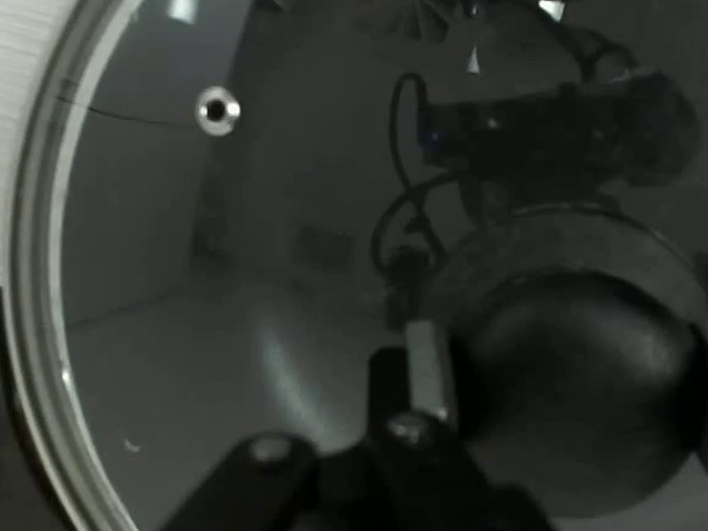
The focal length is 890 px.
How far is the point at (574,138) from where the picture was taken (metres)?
0.20
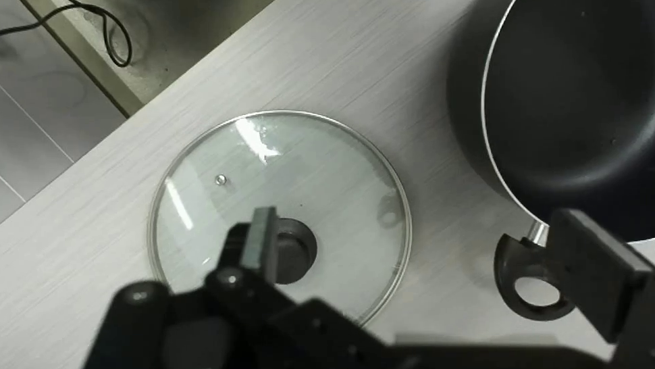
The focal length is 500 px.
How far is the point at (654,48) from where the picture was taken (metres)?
0.46
